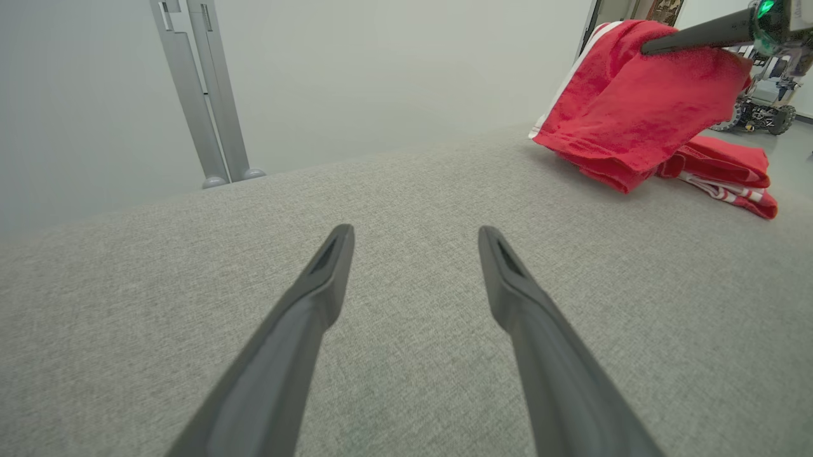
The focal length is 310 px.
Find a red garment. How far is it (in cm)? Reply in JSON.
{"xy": [636, 102], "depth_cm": 27.5}
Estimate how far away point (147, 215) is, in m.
0.24
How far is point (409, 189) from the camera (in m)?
0.28
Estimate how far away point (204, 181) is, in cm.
54.1
